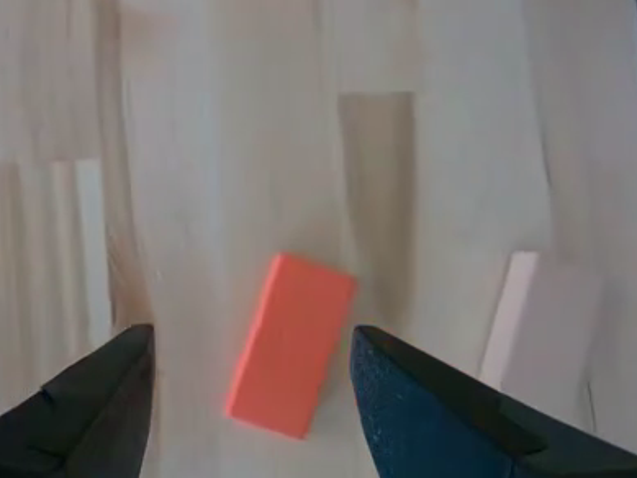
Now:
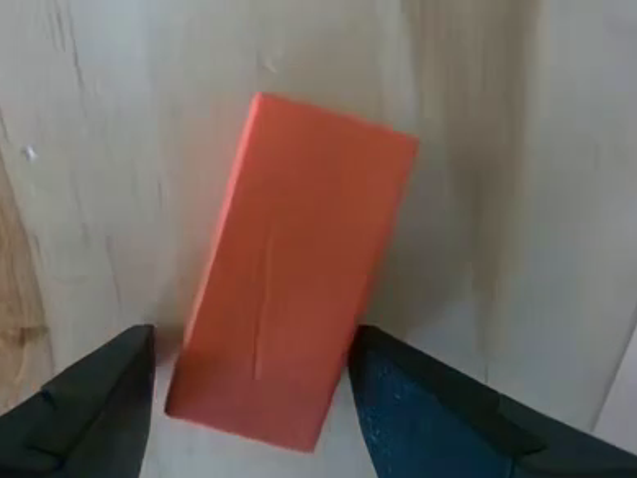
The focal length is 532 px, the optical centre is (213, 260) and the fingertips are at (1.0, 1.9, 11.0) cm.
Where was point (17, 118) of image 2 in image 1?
[153, 256]
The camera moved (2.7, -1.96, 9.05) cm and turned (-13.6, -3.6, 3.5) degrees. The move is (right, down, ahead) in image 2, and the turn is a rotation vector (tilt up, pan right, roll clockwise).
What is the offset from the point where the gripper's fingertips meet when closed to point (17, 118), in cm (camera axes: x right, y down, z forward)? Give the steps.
In image 1: (153, 256)
Lens distortion: small
Without the rotation = (153, 256) rotated by (13.6, 3.6, -3.5) degrees = (181, 130)
Parallax in x = 181 - 17 = 164 px
Pixels from centre = 181 - 213 = -32 px
Depth = (focal length * move right - pixels from centre * move ahead) / parallax = (532 * 2.7 - (-32) * 9.05) / 164 = (1436.4 - (-289.6)) / 164 = 1726 / 164 = 10.5 cm
Right of the camera = (x - centre x) * depth / focal length = (17 - 213) * 10.5 / 532 = -3.9 cm
Down from the camera = (y - centre y) * depth / focal length = (118 - 260) * 10.5 / 532 = -2.8 cm
Offset = (right, down, depth) - fingertips = (-3.9, -2.8, 10.5) - (1.0, 1.9, 11.0) = (-4.9, -4.7, -0.5) cm
If I closed now, would that point be between the fingertips? no
